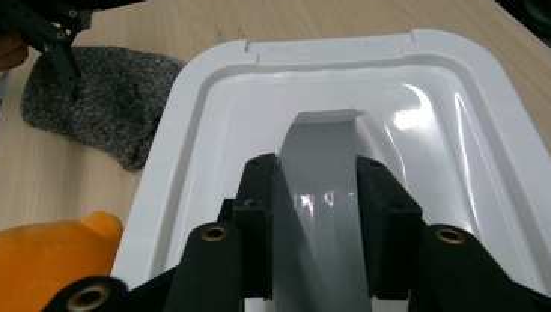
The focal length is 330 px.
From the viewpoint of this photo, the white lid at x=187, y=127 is 17.4 cm away.
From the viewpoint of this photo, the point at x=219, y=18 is 43.0 cm away.
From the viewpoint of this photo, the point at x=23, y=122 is 35.5 cm away.
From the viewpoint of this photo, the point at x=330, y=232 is 8.0 cm away.
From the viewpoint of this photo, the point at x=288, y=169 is 9.3 cm away.
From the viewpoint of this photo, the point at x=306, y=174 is 9.0 cm away.
